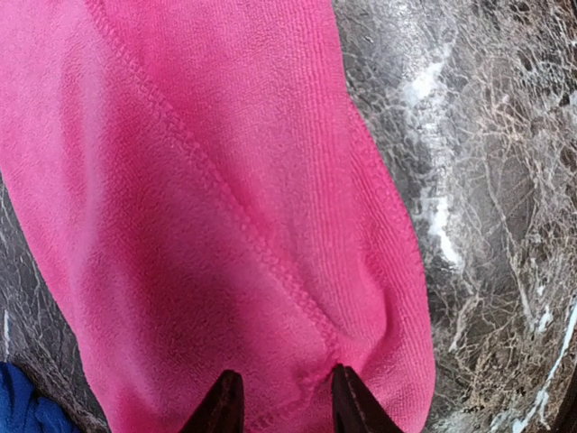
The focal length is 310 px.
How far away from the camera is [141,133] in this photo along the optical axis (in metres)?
0.09

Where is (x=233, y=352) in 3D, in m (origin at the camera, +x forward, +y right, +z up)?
(0.097, -0.016, -0.045)

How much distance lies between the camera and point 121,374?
0.10m

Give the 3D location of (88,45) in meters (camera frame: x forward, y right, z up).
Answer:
(0.081, -0.066, 0.059)

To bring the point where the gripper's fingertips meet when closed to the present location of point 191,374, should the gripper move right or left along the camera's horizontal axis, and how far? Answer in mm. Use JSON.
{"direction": "left", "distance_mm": 35}

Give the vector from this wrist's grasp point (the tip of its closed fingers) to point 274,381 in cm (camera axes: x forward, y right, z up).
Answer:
(0.5, -0.5, -0.3)

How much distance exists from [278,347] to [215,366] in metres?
0.02

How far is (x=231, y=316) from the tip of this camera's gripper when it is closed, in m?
0.03

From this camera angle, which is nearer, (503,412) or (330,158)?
(330,158)

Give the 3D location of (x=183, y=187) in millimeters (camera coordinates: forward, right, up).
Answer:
(89, -29, 9)

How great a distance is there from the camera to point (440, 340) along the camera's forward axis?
10.0cm

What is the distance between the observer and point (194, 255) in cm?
9.2

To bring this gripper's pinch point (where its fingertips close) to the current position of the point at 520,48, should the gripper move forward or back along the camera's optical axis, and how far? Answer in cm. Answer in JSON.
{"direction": "back", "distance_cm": 1.8}

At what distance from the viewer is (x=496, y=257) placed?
0.09 metres

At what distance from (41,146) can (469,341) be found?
0.614 feet

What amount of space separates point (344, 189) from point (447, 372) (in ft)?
0.29

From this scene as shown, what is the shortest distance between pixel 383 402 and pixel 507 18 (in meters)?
0.14

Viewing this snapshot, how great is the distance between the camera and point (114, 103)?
8.3 centimetres

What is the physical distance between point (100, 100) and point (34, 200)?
5.9 centimetres

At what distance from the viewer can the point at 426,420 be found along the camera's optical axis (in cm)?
10.9

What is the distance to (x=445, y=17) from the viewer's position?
7.7 centimetres

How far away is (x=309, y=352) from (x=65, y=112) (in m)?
0.12

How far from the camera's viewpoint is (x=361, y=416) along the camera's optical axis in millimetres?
61
